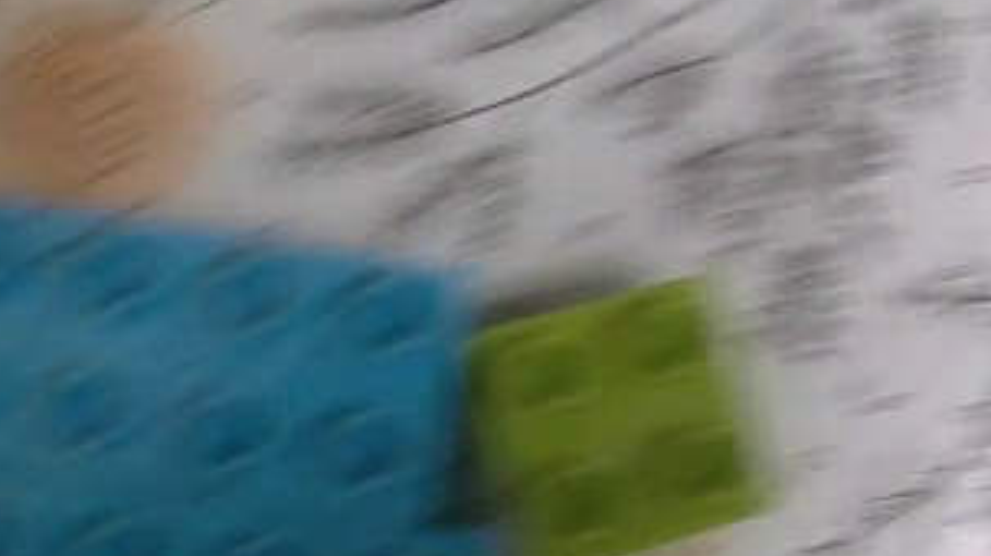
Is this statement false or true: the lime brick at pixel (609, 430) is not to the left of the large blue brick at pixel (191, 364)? true
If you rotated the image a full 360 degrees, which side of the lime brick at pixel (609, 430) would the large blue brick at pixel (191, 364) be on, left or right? left
